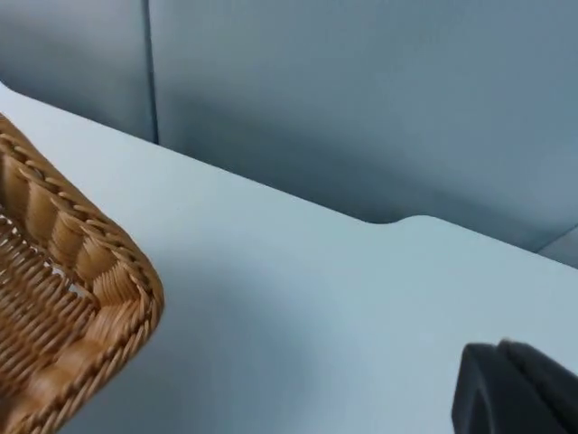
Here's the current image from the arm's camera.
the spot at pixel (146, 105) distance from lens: 53.5 centimeters
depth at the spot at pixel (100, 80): 52.4 centimeters
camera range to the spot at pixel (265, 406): 40.3 centimeters
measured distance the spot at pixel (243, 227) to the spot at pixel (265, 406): 14.4 centimeters
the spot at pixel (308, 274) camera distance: 45.2 centimeters
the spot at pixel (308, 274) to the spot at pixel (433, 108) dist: 16.3 centimeters
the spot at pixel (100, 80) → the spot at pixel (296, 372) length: 32.8 centimeters
